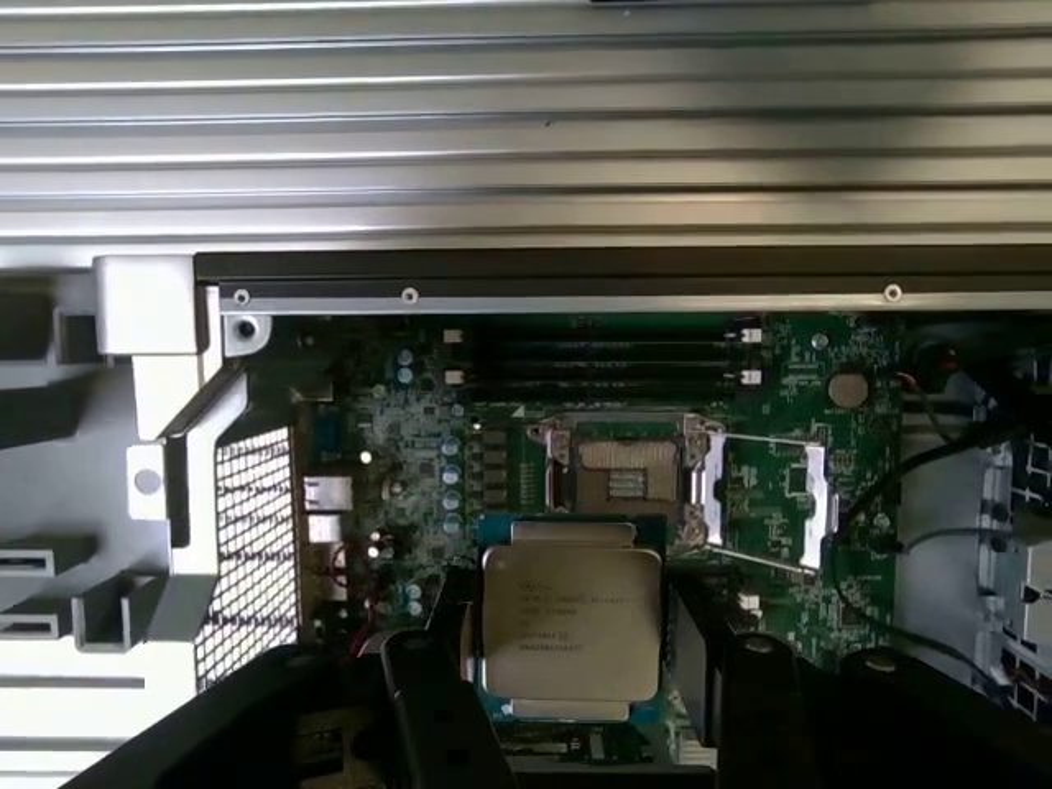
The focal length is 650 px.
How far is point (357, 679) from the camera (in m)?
0.104
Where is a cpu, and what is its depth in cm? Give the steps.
Position in the image: (571, 633)
Edge pixels: (569, 717), (573, 521)
Apparent size = sqrt((573 - 569)**2 + (717 - 521)**2) = 196 px
Actual size ~ 4.2 cm
Depth = focal length * actual size / apparent size = 650 * 4.2 / 196 = 13.9 cm
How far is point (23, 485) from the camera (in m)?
0.362
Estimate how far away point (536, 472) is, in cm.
34.3
